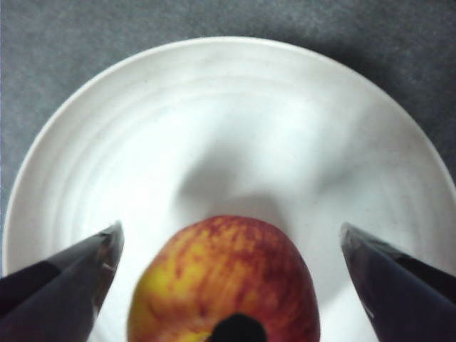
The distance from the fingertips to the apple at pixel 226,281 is 1.5 inches.
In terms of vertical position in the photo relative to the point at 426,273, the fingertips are further up.
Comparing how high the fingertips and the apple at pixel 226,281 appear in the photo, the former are higher.
